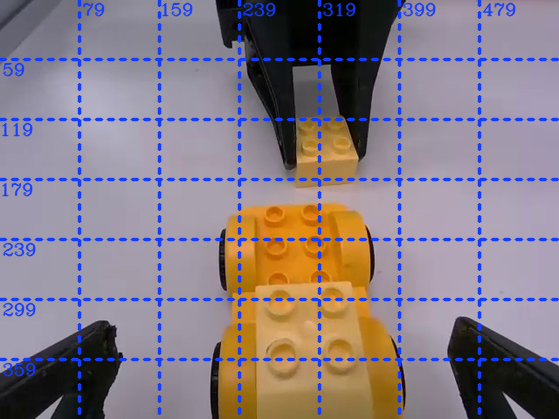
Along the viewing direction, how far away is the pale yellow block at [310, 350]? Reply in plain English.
100 mm from the camera.

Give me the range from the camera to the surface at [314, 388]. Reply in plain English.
I'd say 95 mm.

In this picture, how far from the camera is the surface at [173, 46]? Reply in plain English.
The surface at [173, 46] sits about 285 mm away.

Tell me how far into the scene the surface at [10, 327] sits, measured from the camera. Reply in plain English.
Maybe 144 mm.

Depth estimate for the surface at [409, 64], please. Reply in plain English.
I'd say 267 mm.

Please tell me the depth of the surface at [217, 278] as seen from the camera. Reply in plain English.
That's 158 mm.

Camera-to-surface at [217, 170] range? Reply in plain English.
I'd estimate 199 mm.

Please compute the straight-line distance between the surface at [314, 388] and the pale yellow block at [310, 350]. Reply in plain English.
Best guess: 10 mm.

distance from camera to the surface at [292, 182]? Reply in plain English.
194 mm from the camera.

